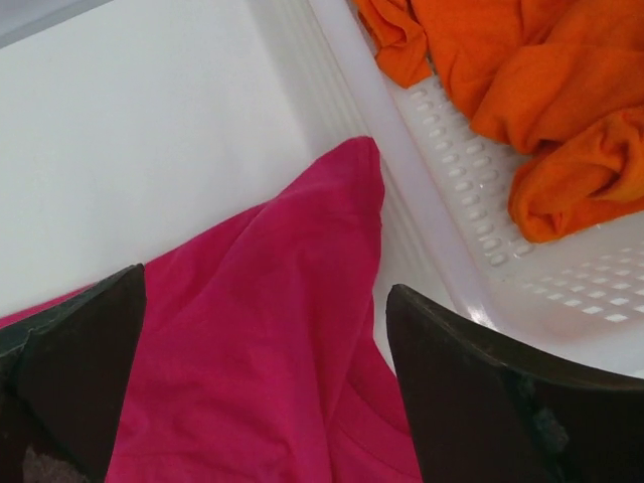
Q1. How far forward must the end effector still travel before its fingertips come level with the crumpled orange shirt at x=585, y=91? [cm] Number only.
A1. 11.2

Q2. What is the lateral distance, with direction, from the gripper tips to the crumpled orange shirt at x=585, y=91? [cm]
A2. right 15.9

